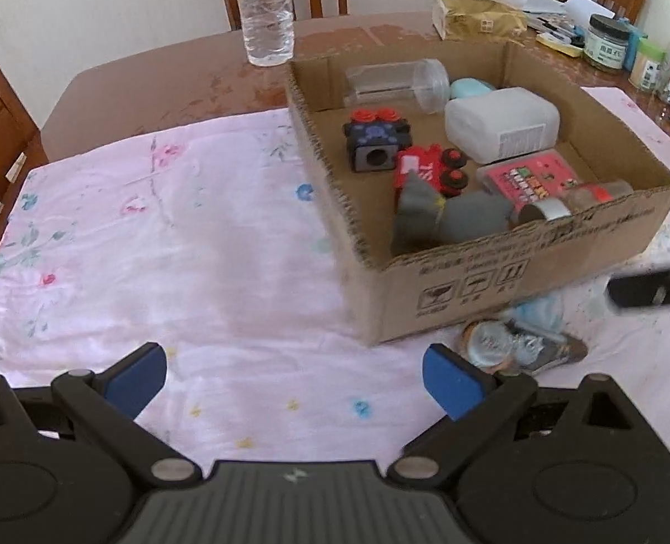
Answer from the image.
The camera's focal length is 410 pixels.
Question: Please report the distance between the lens and the pink floral cloth at 166,232. Report lengths in centimeters.
Answer: roughly 29.5 cm

Question: Is the cardboard box at 511,271 located more distant from the camera compared to the tissue pack at 478,16? Answer yes or no.
Answer: no

Question: depth of the red toy truck at 430,169
Report lengths in centimeters.
Answer: roughly 26.5 cm

Question: depth of the white plastic jug at 503,121
Report lengths in centimeters.
Answer: roughly 28.7 cm

Question: Who is nearer to the camera, pixel 429,5 or the pink case at 530,180?
Answer: the pink case at 530,180

